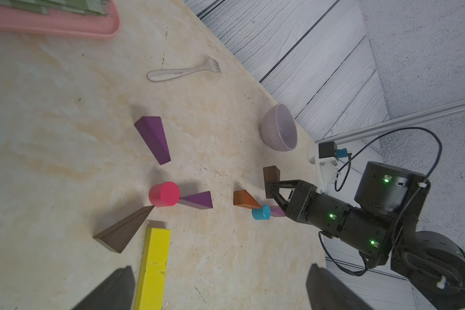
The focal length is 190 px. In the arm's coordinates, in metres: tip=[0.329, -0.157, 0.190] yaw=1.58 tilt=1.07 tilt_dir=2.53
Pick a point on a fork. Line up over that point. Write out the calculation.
Fork: pixel (161, 75)
Spot straight below the gripper: (96, 251)
Offset right in the image ≈ 0.048 m
Offset up in the image ≈ 0.243 m
Image right, in the arm's axes = (cos(yaw), sin(yaw)) = (cos(1.58), sin(1.58)) = (-0.009, 1.000)
Image up, in the arm's axes = (-sin(yaw), cos(yaw)) = (-1.000, -0.009)
Move = offset right * image right + offset up * image up = 0.048 * (-0.009, 1.000) + 0.243 * (-1.000, -0.009) = (-0.243, 0.046) m
New position = tip + move = (0.329, -0.157) + (-0.243, 0.046) = (0.086, -0.111) m
Length of the move = sqrt((-0.243)^2 + 0.046^2) = 0.247 m
Lined up already (within 0.02 m)? 0.247 >= 0.02, so no
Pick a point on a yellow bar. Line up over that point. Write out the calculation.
Yellow bar: pixel (149, 296)
Spot straight below the gripper: (96, 251)
Offset right in the image ≈ 0.060 m
Offset up in the image ≈ -0.048 m
Image right, in the arm's axes = (cos(yaw), sin(yaw)) = (cos(1.58), sin(1.58)) = (-0.009, 1.000)
Image up, in the arm's axes = (-sin(yaw), cos(yaw)) = (-1.000, -0.009)
Move = offset right * image right + offset up * image up = 0.060 * (-0.009, 1.000) + (-0.048) * (-1.000, -0.009) = (0.047, 0.060) m
New position = tip + move = (0.329, -0.157) + (0.047, 0.060) = (0.376, -0.097) m
Length of the move = sqrt(0.047^2 + 0.060^2) = 0.076 m
Lined up already (within 0.02 m)? 0.076 >= 0.02, so no
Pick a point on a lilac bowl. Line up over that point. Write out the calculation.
Lilac bowl: pixel (279, 139)
Spot straight below the gripper: (96, 251)
Offset right in the image ≈ 0.326 m
Offset up in the image ≈ 0.211 m
Image right, in the arm's axes = (cos(yaw), sin(yaw)) = (cos(1.58), sin(1.58)) = (-0.009, 1.000)
Image up, in the arm's axes = (-sin(yaw), cos(yaw)) = (-1.000, -0.009)
Move = offset right * image right + offset up * image up = 0.326 * (-0.009, 1.000) + 0.211 * (-1.000, -0.009) = (-0.214, 0.324) m
New position = tip + move = (0.329, -0.157) + (-0.214, 0.324) = (0.115, 0.167) m
Length of the move = sqrt((-0.214)^2 + 0.324^2) = 0.388 m
Lined up already (within 0.02 m)? 0.388 >= 0.02, so no
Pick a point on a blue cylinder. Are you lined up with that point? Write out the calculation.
Blue cylinder: pixel (261, 214)
Spot straight below the gripper: (96, 251)
Offset right in the image ≈ 0.284 m
Offset up in the image ≈ 0.051 m
Image right, in the arm's axes = (cos(yaw), sin(yaw)) = (cos(1.58), sin(1.58)) = (-0.009, 1.000)
Image up, in the arm's axes = (-sin(yaw), cos(yaw)) = (-1.000, -0.009)
Move = offset right * image right + offset up * image up = 0.284 * (-0.009, 1.000) + 0.051 * (-1.000, -0.009) = (-0.054, 0.284) m
New position = tip + move = (0.329, -0.157) + (-0.054, 0.284) = (0.275, 0.127) m
Length of the move = sqrt((-0.054)^2 + 0.284^2) = 0.289 m
Lined up (within 0.02 m)? 0.289 >= 0.02, so no
